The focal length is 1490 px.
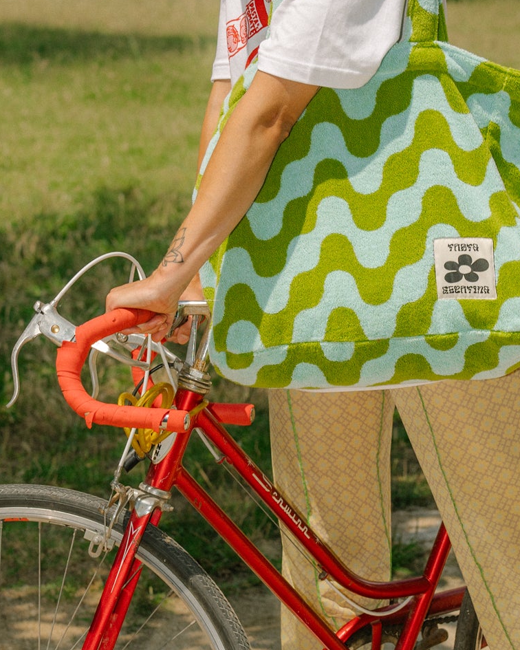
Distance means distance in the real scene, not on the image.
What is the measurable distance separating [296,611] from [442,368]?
2.12 ft

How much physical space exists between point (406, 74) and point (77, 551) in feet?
8.38

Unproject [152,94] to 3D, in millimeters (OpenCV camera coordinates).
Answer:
(-848, -1819, 11756)

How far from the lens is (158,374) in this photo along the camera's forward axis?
2510mm

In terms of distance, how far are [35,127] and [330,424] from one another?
8041 millimetres

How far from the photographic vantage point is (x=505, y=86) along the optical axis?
95.1 inches

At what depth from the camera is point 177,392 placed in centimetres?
250

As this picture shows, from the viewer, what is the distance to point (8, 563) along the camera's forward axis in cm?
446

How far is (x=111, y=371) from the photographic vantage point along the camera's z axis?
19.5 ft

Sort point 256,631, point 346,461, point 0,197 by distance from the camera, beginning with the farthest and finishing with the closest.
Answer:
point 0,197 → point 256,631 → point 346,461

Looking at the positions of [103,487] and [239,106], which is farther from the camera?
[103,487]

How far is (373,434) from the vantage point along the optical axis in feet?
9.23

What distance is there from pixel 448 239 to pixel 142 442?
0.62 metres

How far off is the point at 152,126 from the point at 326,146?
8268 millimetres

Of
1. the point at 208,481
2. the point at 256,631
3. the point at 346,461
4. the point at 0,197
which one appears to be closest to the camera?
the point at 346,461

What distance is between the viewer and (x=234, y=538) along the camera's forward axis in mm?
2605

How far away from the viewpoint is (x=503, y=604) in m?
2.64

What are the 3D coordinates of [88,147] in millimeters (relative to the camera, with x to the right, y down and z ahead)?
(-1124, -1166, 9809)

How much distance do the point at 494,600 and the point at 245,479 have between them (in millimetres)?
499

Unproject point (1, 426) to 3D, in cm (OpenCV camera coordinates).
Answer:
(-92, 36, 538)

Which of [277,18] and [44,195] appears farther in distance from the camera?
[44,195]

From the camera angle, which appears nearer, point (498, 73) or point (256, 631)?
point (498, 73)

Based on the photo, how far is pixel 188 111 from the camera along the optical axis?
11119 mm
